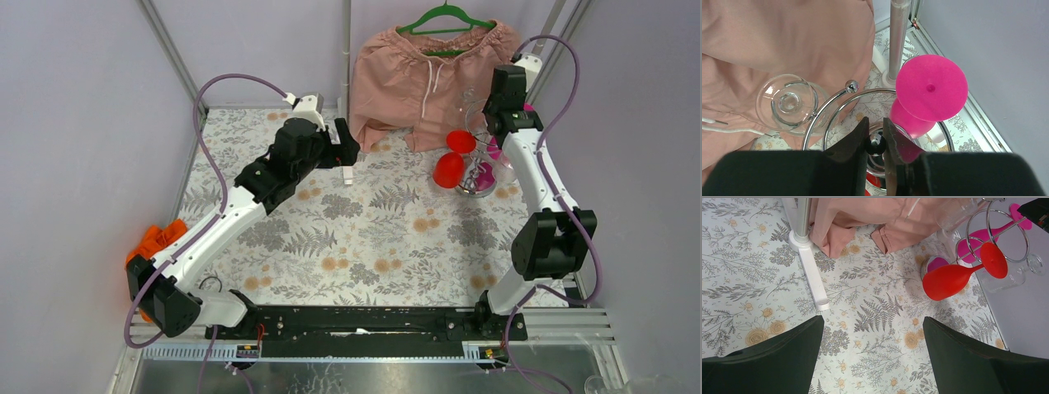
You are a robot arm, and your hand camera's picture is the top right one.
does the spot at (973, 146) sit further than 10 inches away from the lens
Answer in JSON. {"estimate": true}
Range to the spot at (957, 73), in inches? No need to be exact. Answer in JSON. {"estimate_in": 7}
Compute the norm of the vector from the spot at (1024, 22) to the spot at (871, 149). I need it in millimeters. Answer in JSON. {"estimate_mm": 311}
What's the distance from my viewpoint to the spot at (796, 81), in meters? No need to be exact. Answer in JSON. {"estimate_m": 0.17}
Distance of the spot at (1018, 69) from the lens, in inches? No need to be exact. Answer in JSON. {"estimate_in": 12}
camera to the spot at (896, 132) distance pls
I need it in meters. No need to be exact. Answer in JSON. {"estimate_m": 0.11}
